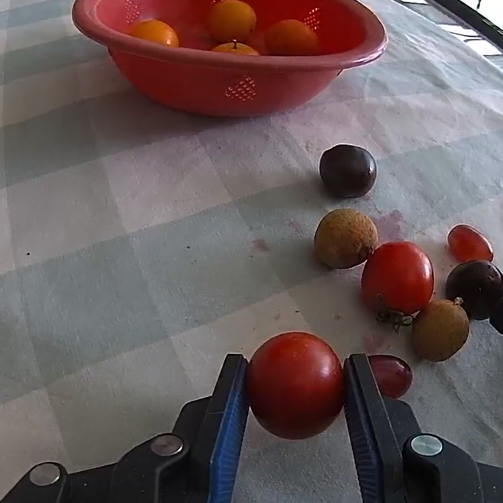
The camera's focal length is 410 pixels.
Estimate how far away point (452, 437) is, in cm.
15.3
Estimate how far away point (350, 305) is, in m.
0.181
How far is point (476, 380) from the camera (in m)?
0.173
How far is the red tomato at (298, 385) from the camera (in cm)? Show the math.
Real size ≈ 2.7 cm
Endpoints: (246, 385), (344, 385)
Apparent size = 344 − 246 = 98 px
Depth = focal length × real size / apparent size = 410 × 2.7 / 98 = 11.3 cm
